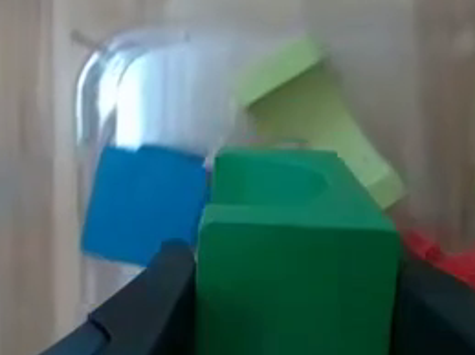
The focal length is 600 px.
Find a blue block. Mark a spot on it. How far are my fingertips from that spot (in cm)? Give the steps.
Where the fingertips would meet: pixel (280, 274), depth: about 11.0 cm
Blue block: pixel (149, 198), depth: about 20.1 cm
Forward = object depth - fingertip depth = 20.1 - 11.0 = 9.1 cm
Right of the fingertips: about -3.6 cm
Down from the fingertips: about -1.0 cm
Distance = sqrt(forward^2 + right^2 + down^2) = sqrt(9.1^2 + (-3.6)^2 + (-1.0)^2) = 9.8 cm
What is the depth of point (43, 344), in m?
0.229
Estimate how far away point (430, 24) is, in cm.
21.5
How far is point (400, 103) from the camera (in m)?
0.217
